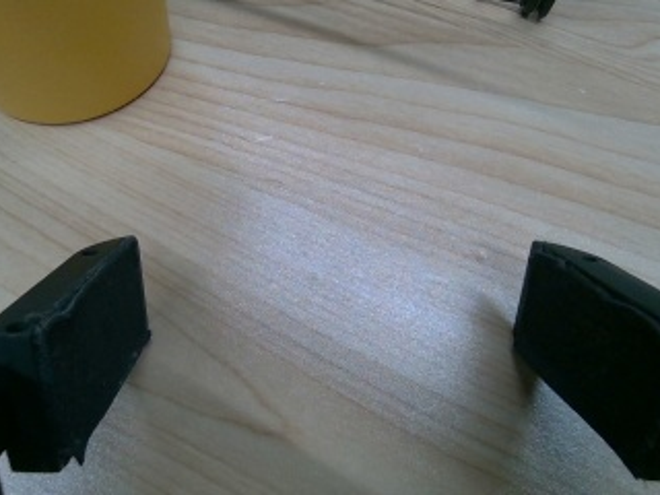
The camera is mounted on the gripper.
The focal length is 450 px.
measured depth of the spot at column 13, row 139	0.119 m
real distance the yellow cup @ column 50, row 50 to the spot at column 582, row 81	0.149 m
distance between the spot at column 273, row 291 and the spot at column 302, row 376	0.021 m
